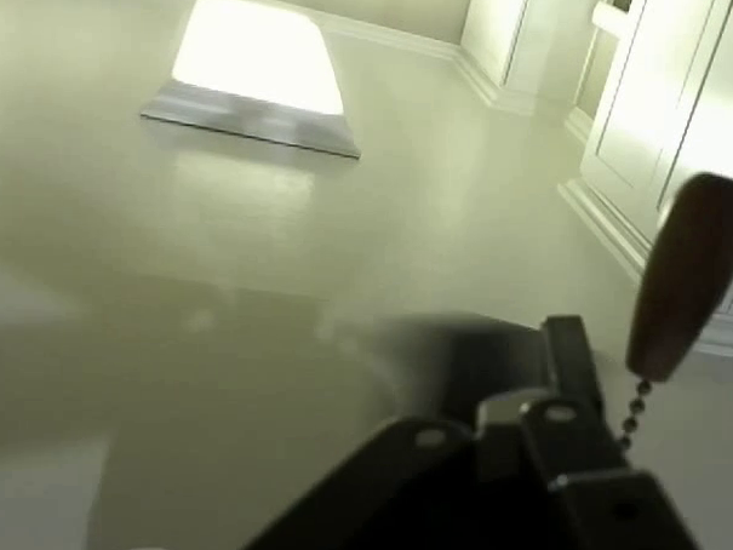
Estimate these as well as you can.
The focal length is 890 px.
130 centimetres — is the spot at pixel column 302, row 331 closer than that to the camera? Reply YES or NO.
NO

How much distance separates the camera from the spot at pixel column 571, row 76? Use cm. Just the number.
388.6

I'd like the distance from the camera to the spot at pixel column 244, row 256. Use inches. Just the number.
76.7

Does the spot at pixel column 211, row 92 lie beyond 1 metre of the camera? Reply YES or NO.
YES

